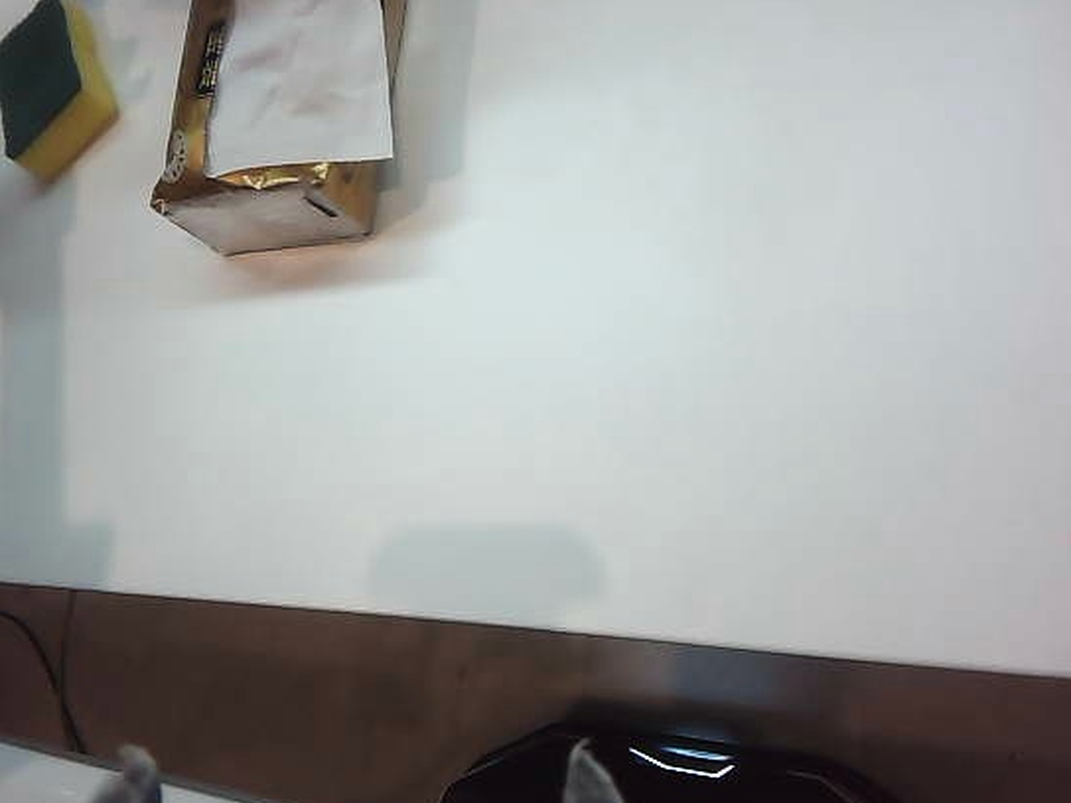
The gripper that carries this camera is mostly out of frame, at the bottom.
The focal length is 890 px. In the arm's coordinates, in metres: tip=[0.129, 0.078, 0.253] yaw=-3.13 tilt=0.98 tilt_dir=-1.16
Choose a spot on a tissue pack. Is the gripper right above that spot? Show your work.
Tissue pack: at (318, 202)
Where the gripper would land: (945, 732)
Error right in the image ≈ -0.174 m
Error up in the image ≈ 0.222 m
Image right, in the arm's axes = (cos(yaw), sin(yaw)) = (cos(-3.13), sin(-3.13)) = (-1.000, -0.012)
Image up, in the arm's axes = (-sin(yaw), cos(yaw)) = (0.012, -1.000)
Move = error right * image right + error up * image up = -0.174 * (-1.000, -0.012) + 0.222 * (0.012, -1.000) = (0.177, -0.220) m
Target = tip + move = (0.129, 0.078) + (0.177, -0.220) = (0.306, -0.142) m
Length of the move = sqrt(0.177^2 + (-0.220)^2) = 0.282 m
Lined up (within 0.02 m)? 0.282 >= 0.02, so no
